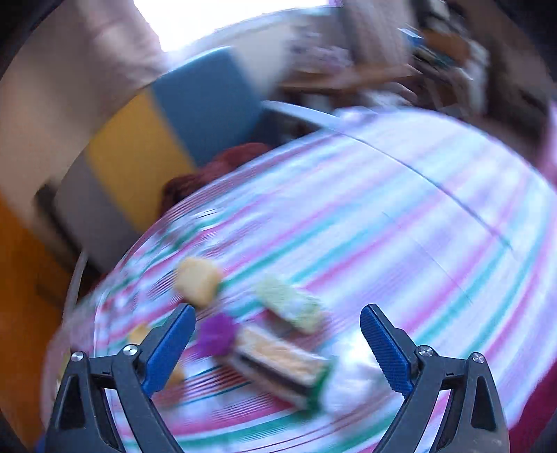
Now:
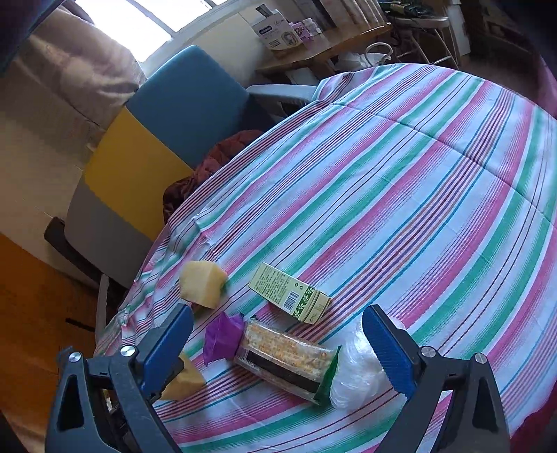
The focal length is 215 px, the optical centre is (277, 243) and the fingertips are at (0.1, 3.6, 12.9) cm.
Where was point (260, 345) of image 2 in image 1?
[254, 347]
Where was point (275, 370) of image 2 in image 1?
[269, 372]
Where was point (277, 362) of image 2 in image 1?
[271, 365]
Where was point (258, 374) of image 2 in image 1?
[248, 375]
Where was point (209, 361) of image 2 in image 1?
[197, 357]
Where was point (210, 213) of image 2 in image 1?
[214, 215]
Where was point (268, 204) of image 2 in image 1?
[276, 218]
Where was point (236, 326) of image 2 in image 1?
[231, 327]
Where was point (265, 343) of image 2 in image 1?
[260, 346]
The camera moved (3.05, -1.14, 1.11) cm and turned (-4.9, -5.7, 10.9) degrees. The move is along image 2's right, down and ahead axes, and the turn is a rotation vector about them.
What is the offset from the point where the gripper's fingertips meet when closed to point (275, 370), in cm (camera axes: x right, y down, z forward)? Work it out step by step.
Match in image 1: (269, 372)
Lens distortion: noticeable, but triangulation still works here
Corrected for the turn = (269, 372) rotated by (4.9, 5.7, -10.9) degrees = (312, 346)
Parallax in x = 312 - 275 = 37 px
Pixels from centre = 312 - 277 = 35 px
Depth = (focal length * move right - pixels from centre * move ahead) / parallax = (215 * 3.05 - 35 * 1.11) / 37 = (655.75 - 38.85) / 37 = 616.9 / 37 = 16.7 cm
Right of the camera: about -0.1 cm
Down from the camera: about 11.3 cm
Offset = (right, down, depth) - fingertips = (-0.1, 11.3, 16.7) - (0.1, 3.6, 12.9) = (-0.2, 7.7, 3.8) cm
Between the fingers? no
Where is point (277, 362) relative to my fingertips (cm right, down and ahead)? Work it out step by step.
Match in image 1: (271, 365)
Lens distortion: noticeable, but triangulation still works here
Corrected for the turn = (271, 365) rotated by (4.9, 5.7, -10.9) degrees = (313, 340)
Parallax in x = 313 - 277 = 36 px
Pixels from centre = 313 - 277 = 36 px
Depth = (focal length * move right - pixels from centre * move ahead) / parallax = (215 * 3.05 - 36 * 1.11) / 36 = (655.75 - 39.96) / 36 = 615.79 / 36 = 17.1 cm
Right of the camera: about 0.0 cm
Down from the camera: about 10.6 cm
Offset = (right, down, depth) - fingertips = (0.0, 10.6, 17.1) - (0.1, 3.6, 12.9) = (-0.1, 7.0, 4.2) cm
Between the fingers? no
